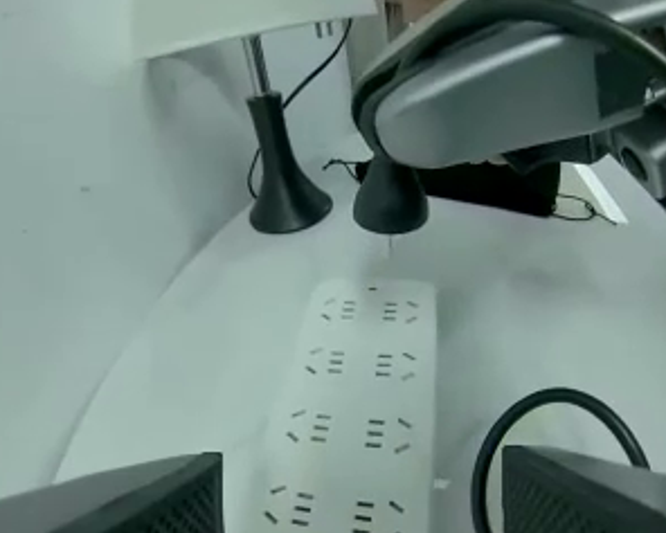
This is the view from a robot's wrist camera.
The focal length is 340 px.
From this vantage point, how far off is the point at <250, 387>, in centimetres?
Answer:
~22.4 centimetres
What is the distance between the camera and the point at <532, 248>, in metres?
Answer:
~0.283 metres
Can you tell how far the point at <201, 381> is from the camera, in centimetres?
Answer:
~23.5 centimetres
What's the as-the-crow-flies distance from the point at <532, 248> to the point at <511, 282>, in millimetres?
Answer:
~55 millimetres
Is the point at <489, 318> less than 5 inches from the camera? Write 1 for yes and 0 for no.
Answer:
0
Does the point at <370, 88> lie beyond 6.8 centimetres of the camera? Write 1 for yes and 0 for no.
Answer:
1
